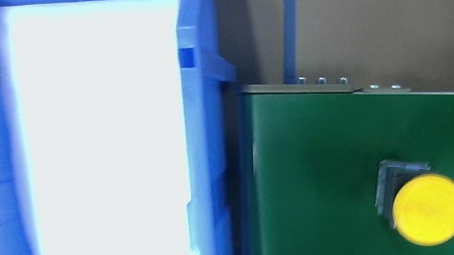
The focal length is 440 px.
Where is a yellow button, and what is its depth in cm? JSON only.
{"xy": [430, 205], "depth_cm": 24.8}
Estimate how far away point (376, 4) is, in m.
0.363
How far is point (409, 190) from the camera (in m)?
0.249
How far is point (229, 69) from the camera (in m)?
0.338
